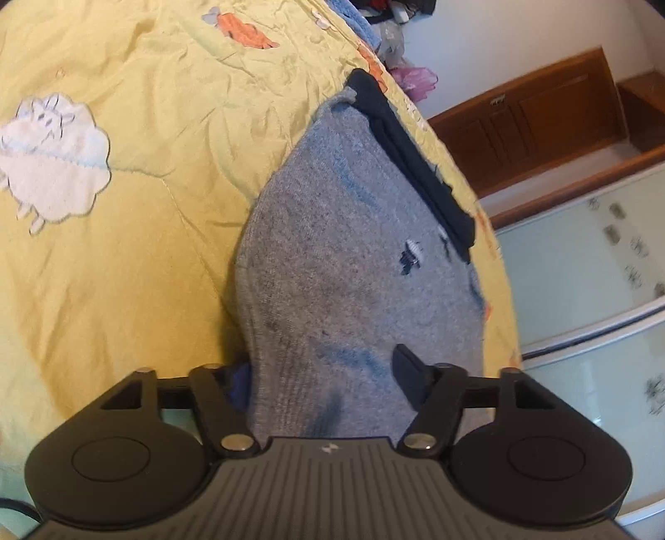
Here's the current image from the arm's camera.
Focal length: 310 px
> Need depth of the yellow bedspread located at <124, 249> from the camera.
It's roughly 11.1 cm from the lens.
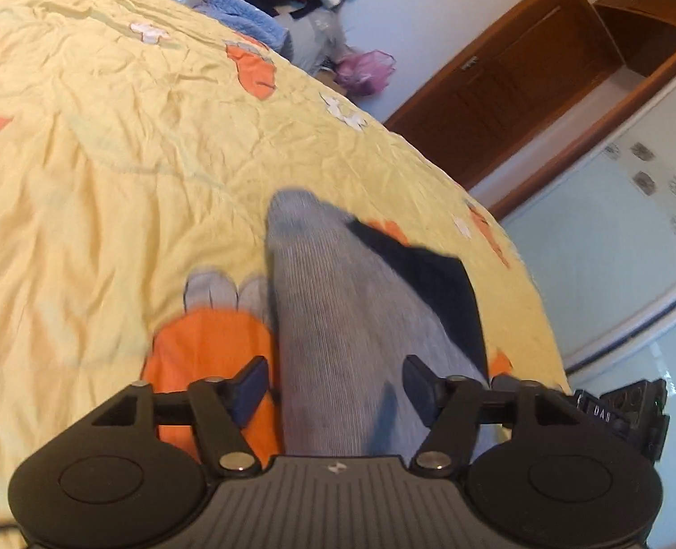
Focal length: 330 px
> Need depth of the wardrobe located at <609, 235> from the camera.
It's roughly 92.2 cm from the lens.
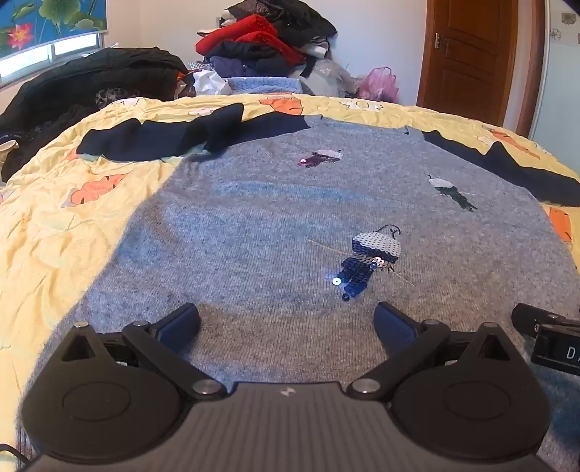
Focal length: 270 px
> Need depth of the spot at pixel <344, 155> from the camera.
It's roughly 29.8 cm from the lens.
